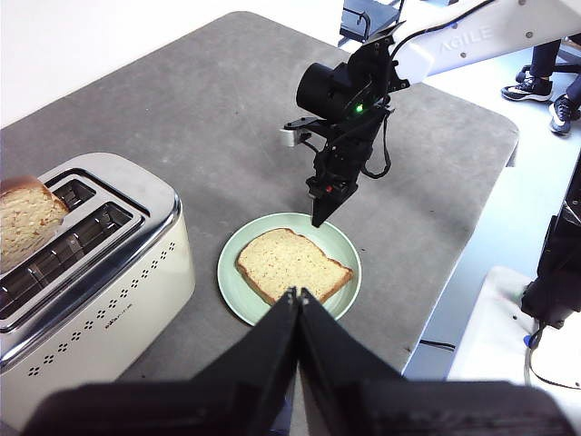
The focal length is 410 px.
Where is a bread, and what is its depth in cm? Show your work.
Pixel: (281, 259)
Endpoints: (249, 243), (326, 298)
Size in pixels = sqrt((326 - 249)**2 + (298 - 243)**2) = 95 px
True size ~ 14.2 cm
Distance = focal length * true size / size in pixels = 410 * 14.2 / 95 = 61.3 cm
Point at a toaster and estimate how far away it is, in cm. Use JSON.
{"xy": [92, 299], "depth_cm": 36.0}
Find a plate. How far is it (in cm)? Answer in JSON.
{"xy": [242, 300], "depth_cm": 55.6}
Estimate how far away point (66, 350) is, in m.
0.365
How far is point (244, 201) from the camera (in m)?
0.687
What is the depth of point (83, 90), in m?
0.844
